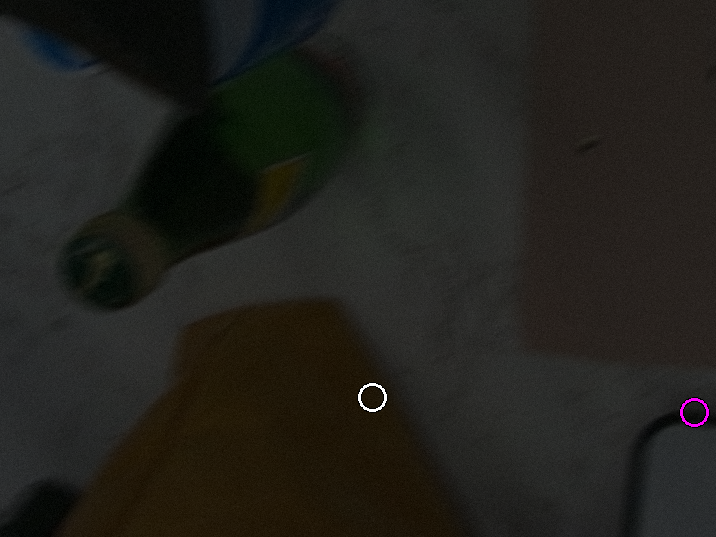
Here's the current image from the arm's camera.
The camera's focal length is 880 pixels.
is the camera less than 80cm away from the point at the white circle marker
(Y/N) Y
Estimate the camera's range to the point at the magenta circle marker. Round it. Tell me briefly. Maybe 44cm.
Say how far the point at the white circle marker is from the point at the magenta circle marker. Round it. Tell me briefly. About 17cm apart.
